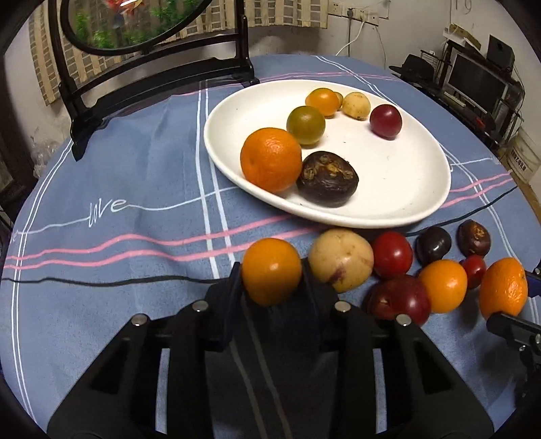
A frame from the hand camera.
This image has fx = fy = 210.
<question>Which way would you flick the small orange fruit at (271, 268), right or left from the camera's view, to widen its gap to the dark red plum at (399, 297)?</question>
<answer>Left.</answer>
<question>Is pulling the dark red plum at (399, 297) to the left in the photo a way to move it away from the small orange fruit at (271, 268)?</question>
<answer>No.</answer>
